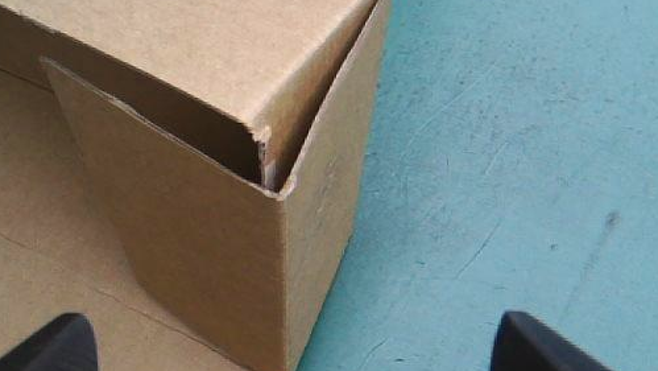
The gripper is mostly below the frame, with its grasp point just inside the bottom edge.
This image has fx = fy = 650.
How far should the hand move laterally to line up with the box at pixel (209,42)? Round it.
2cm left

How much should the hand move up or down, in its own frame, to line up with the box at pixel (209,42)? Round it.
5cm up

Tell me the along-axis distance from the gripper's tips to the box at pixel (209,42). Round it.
about 9cm

